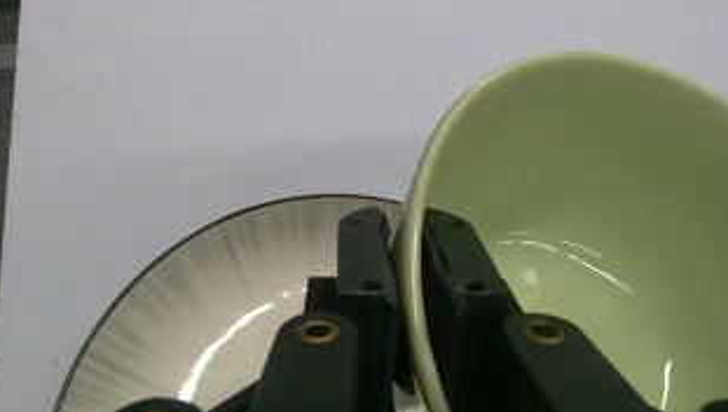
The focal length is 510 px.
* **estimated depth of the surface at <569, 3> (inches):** 15.7
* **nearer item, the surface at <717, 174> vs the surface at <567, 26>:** surface at <717, 174>
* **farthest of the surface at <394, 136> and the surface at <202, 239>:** surface at <394, 136>
